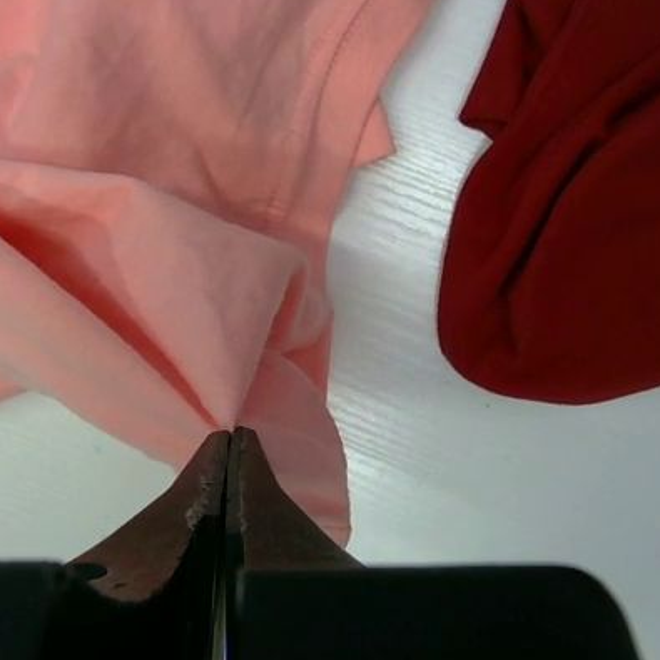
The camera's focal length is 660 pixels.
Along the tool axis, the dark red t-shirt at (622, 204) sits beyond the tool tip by 96 mm.
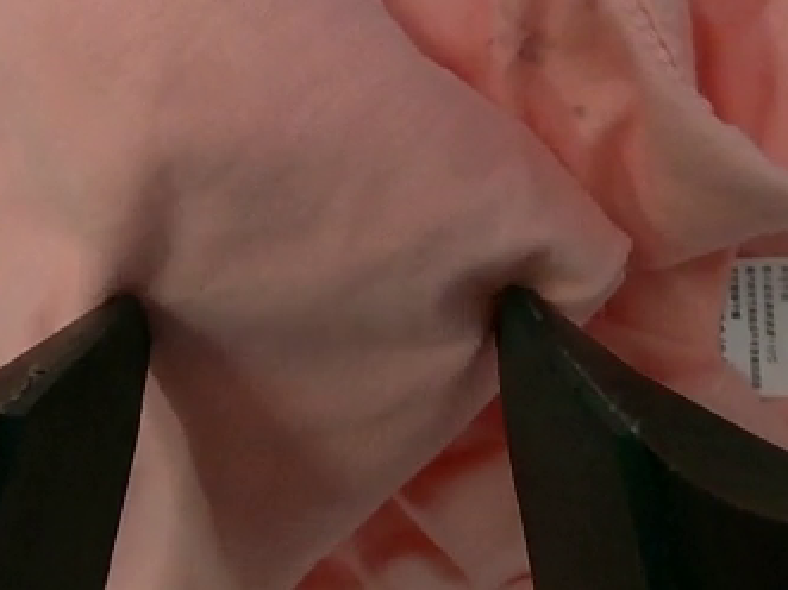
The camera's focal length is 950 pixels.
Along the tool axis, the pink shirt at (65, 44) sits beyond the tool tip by 21 mm.
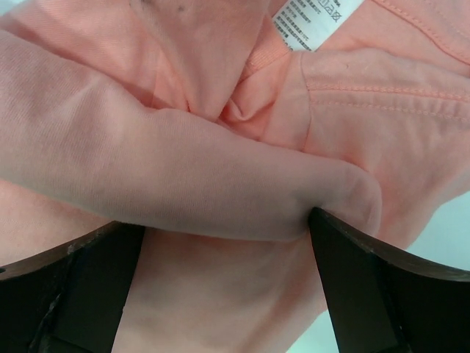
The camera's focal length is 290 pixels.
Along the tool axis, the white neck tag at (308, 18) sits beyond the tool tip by 54 mm.
